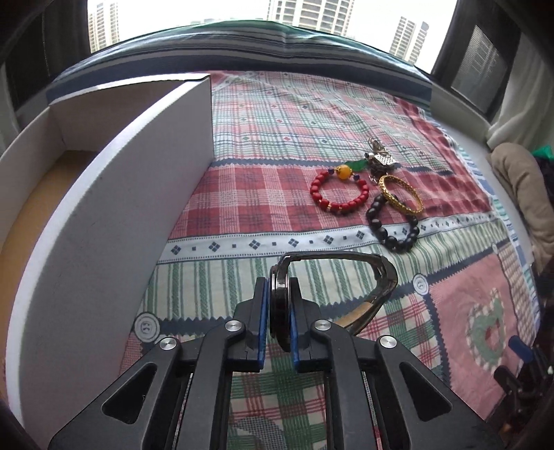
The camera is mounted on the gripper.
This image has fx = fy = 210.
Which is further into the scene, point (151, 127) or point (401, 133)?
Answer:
Point (401, 133).
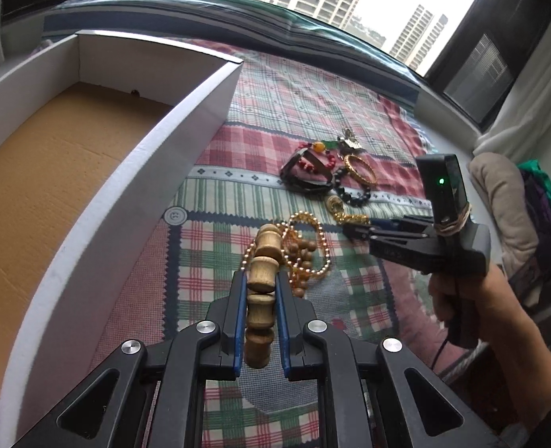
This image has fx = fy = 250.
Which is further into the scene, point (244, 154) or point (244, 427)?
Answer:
Point (244, 154).
